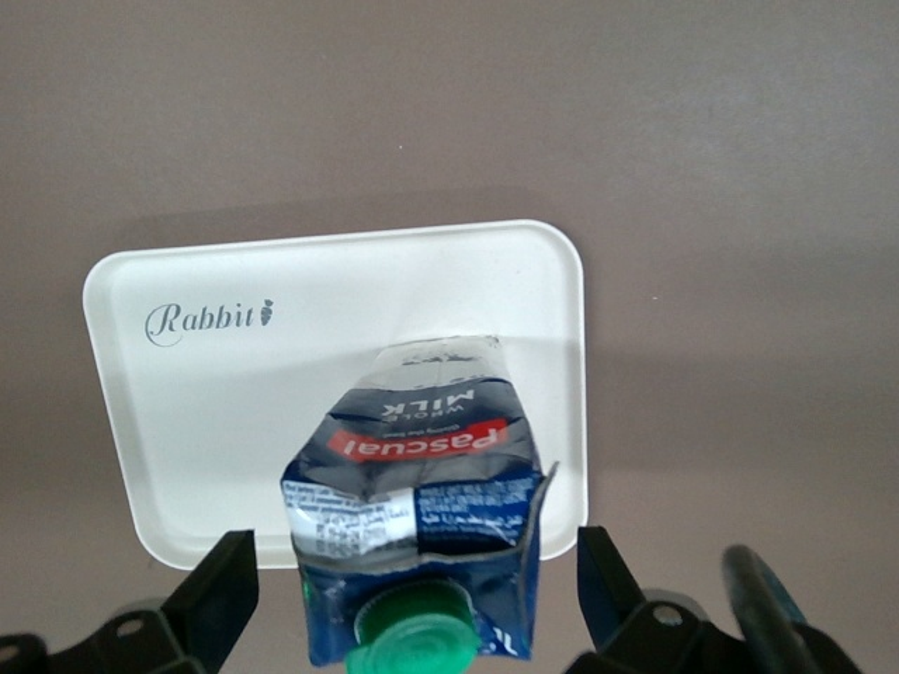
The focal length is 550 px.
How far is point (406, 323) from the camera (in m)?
0.330
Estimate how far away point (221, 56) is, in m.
0.306
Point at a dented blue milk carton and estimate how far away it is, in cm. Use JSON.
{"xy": [413, 492], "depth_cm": 13.6}
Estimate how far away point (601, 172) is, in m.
0.308
